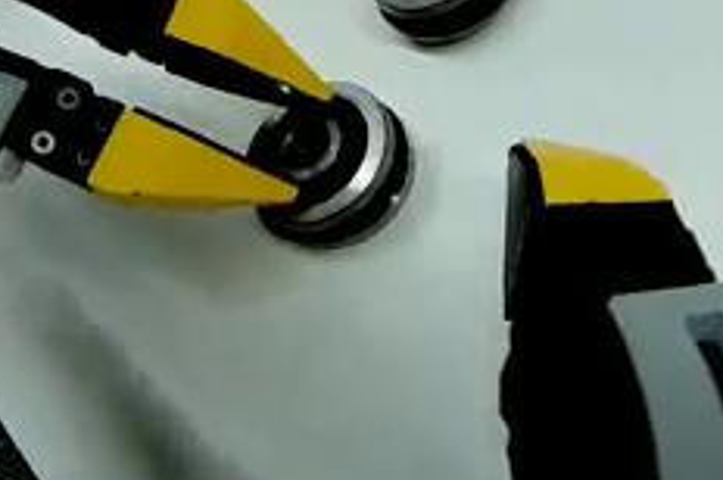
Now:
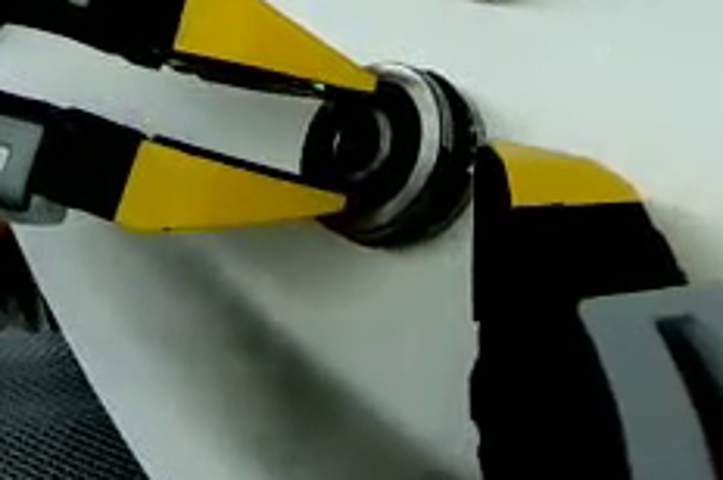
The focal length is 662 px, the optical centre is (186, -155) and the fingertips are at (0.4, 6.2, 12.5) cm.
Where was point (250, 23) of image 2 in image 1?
[235, 22]
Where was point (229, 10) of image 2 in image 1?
[217, 8]
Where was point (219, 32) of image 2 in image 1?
[206, 25]
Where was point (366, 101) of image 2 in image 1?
[320, 110]
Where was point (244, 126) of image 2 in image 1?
[206, 115]
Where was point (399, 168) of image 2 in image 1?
[342, 171]
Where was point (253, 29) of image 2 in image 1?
[237, 28]
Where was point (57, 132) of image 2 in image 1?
[39, 90]
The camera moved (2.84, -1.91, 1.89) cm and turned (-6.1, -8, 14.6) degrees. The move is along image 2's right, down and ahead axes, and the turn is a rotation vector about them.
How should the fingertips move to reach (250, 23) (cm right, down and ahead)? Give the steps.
Same point in image 1: (235, 22)
Lens distortion: small
Corrected for the turn = (235, 22) rotated by (6.1, 8, -14.6) degrees = (361, -77)
Shift in x = 361 - 250 = 111 px
Pixels from centre = 361 - 186 = 175 px
Depth = (focal length * move right - pixels from centre * move ahead) / shift = (662 * 2.84 - 175 * 1.89) / 111 = (1880.08 - 330.75) / 111 = 1549.33 / 111 = 14.0 cm
Right of the camera = (x - centre x) * depth / focal length = (250 - 186) * 14.0 / 662 = 1.4 cm
Down from the camera = (y - centre y) * depth / focal length = (23 - (-155)) * 14.0 / 662 = 3.8 cm
From the fingertips = (right, down, depth) - fingertips = (1.4, 3.8, 14.0) - (0.4, 6.2, 12.5) = (1.0, -2.4, 1.5) cm
If I closed now, would that point be between the fingertips? no
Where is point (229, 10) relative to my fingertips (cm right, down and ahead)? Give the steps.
Same point in image 1: (217, 8)
Lens distortion: small
Corrected for the turn = (217, 8) rotated by (6.1, 8, -14.6) degrees = (340, -87)
Shift in x = 340 - 229 = 111 px
Pixels from centre = 340 - 186 = 154 px
Depth = (focal length * move right - pixels from centre * move ahead) / shift = (662 * 2.84 - 154 * 1.89) / 111 = (1880.08 - 291.06) / 111 = 1589.02 / 111 = 14.3 cm
Right of the camera = (x - centre x) * depth / focal length = (229 - 186) * 14.3 / 662 = 0.9 cm
Down from the camera = (y - centre y) * depth / focal length = (10 - (-155)) * 14.3 / 662 = 3.6 cm
From the fingertips = (right, down, depth) - fingertips = (0.9, 3.6, 14.3) - (0.4, 6.2, 12.5) = (0.5, -2.6, 1.8) cm
If I closed now, would that point be between the fingertips? no
